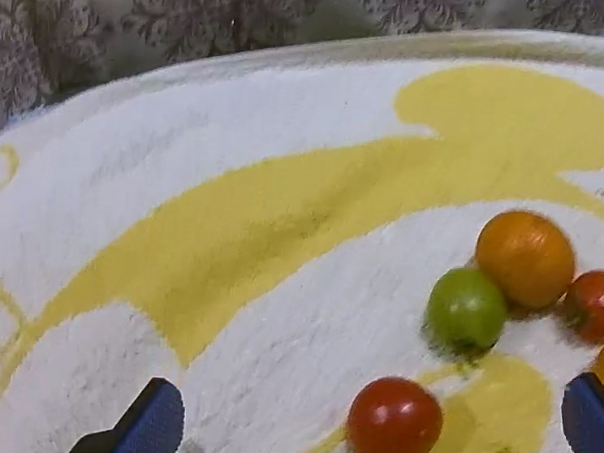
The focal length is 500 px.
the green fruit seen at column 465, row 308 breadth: 2.8 centimetres
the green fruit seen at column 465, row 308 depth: 16.8 centimetres
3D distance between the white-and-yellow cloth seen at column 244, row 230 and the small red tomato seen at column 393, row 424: 11.4 centimetres
